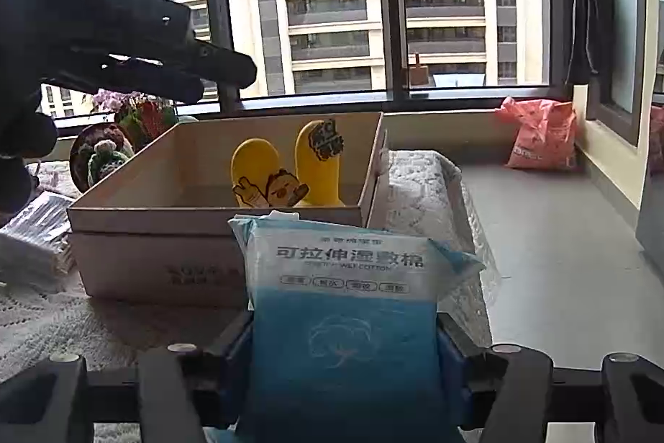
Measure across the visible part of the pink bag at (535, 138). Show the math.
Real size ≈ 26.7 cm
Opposite edges: (534, 170), (537, 98)
Apparent size = √((537 - 534)² + (170 - 98)²) = 72 px
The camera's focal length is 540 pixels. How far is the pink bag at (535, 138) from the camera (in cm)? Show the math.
Distance from the camera = focal length · real size / apparent size = 540 · 26.7 / 72 = 200.2 cm
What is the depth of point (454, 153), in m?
2.022
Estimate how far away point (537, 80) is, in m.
2.040
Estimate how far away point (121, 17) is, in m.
0.200
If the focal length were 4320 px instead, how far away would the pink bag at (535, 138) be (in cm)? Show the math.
Distance from the camera = focal length · real size / apparent size = 4320 · 26.7 / 72 = 1602.0 cm
